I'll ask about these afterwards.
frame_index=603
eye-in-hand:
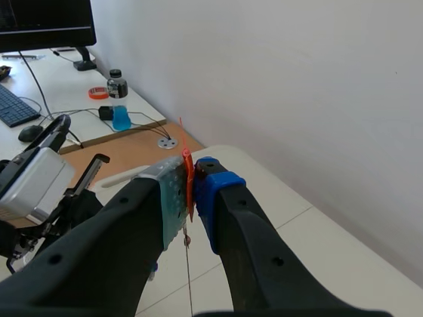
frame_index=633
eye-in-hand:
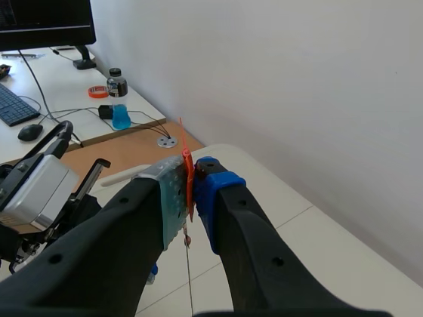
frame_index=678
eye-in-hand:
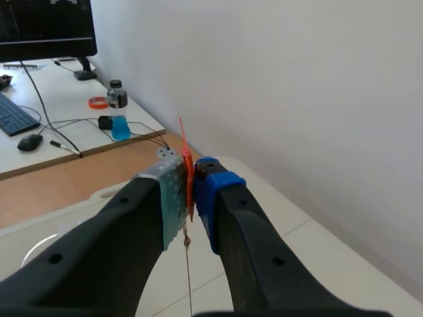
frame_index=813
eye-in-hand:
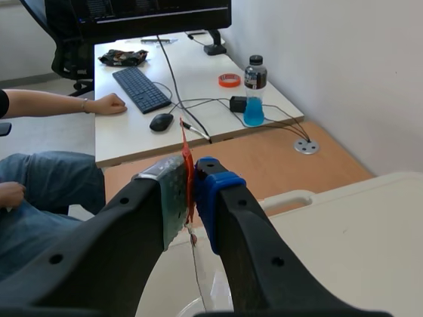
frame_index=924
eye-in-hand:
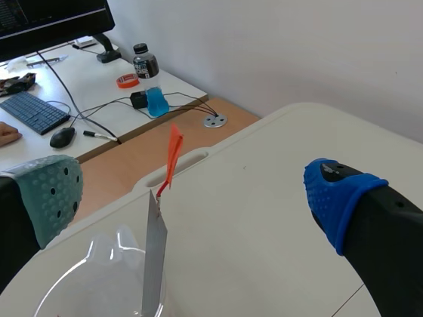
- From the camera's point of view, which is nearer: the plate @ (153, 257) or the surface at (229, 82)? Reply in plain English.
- That's the plate @ (153, 257).
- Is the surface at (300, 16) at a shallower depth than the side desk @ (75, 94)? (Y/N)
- Y
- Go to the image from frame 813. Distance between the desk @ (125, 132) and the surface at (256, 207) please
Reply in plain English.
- It's about 36.9 in.
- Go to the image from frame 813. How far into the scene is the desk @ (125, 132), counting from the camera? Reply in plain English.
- 38.4 in or so.
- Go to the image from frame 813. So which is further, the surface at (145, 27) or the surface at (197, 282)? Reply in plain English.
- Farther: the surface at (145, 27)
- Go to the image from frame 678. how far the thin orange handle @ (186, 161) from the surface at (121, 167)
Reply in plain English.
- About 36.7 in apart.
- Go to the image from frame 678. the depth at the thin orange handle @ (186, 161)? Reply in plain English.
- Approximately 4.8 in.
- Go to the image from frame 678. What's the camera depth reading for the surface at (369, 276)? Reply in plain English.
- Approximately 18.4 in.
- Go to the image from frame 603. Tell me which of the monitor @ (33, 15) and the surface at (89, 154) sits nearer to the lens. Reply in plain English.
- That would be the surface at (89, 154).
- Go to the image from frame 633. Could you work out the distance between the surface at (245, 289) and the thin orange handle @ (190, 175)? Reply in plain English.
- 2.4 in or so.
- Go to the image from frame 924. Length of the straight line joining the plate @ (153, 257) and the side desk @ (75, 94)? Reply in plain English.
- Roughly 45.6 in in a straight line.
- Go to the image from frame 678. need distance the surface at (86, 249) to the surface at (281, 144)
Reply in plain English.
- I'd say 28.9 in.
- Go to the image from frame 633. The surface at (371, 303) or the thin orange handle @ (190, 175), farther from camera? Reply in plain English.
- The surface at (371, 303), it's more distant.
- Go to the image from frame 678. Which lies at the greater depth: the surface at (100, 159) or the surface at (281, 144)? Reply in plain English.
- The surface at (100, 159) lies farther out.
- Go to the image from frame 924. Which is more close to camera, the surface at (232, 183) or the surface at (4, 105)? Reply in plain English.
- the surface at (232, 183)
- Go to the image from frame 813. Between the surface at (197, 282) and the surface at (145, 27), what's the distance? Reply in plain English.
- Just about 42.9 in.
